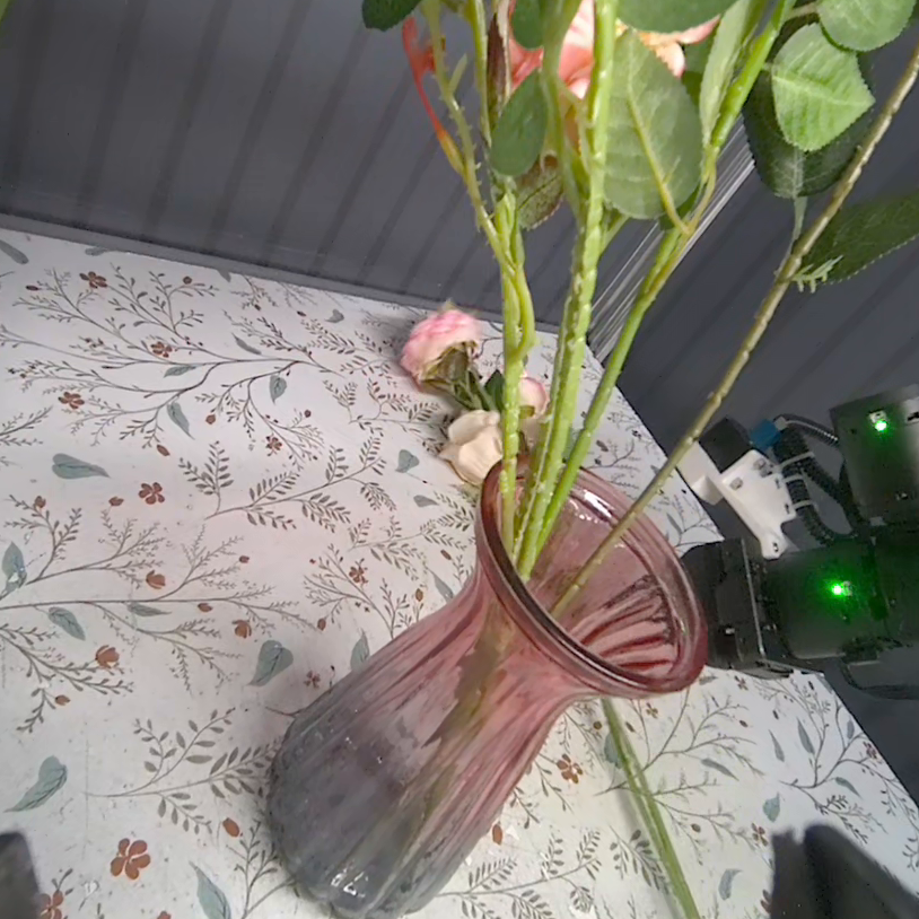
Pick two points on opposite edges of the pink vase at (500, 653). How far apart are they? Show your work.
True span ≈ 22.0 cm
Edges: (276, 840), (653, 527)
Span in pixels = sqrt((653 - 276)^2 + (840 - 527)^2) = 490 px
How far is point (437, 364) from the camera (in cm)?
71.7
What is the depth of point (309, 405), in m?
0.608
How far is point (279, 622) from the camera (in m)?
0.458
